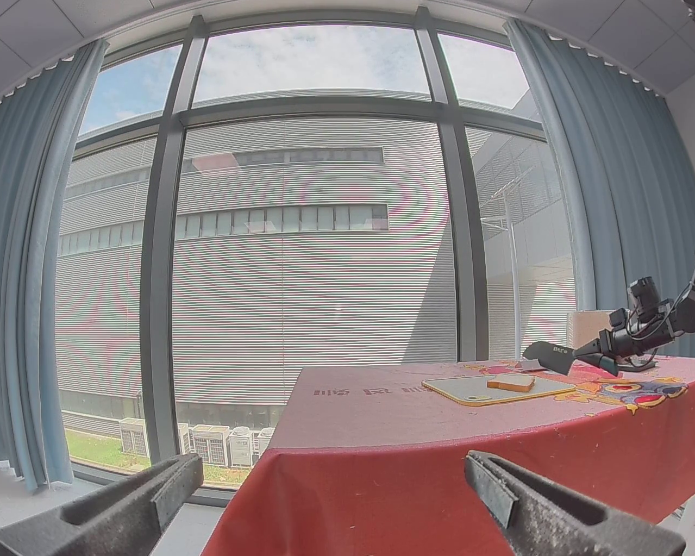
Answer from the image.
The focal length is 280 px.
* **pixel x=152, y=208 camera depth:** 1.14 m
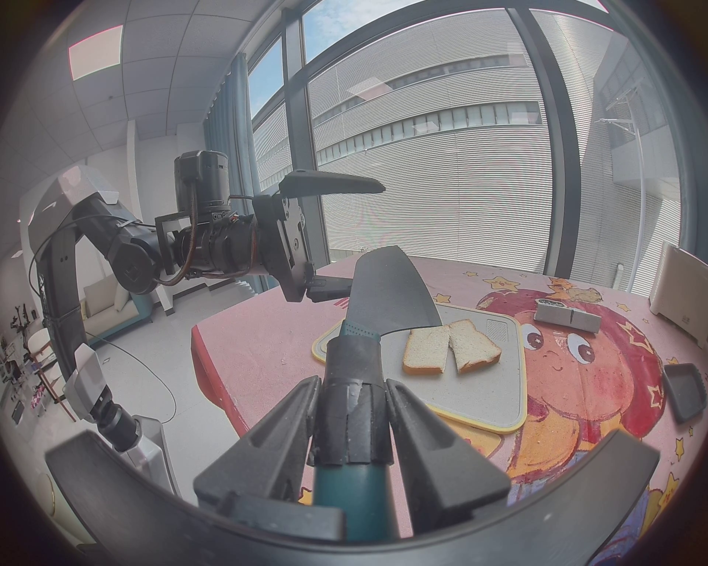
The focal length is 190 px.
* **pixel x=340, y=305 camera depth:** 0.36 m
